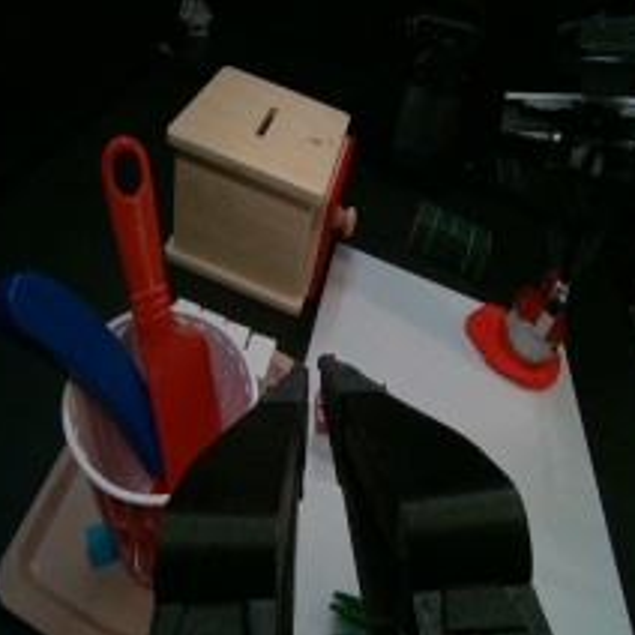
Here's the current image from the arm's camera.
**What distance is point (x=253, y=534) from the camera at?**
I'd say 0.071m.

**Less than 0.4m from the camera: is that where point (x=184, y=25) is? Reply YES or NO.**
NO

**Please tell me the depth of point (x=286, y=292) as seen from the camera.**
Maybe 0.504m.

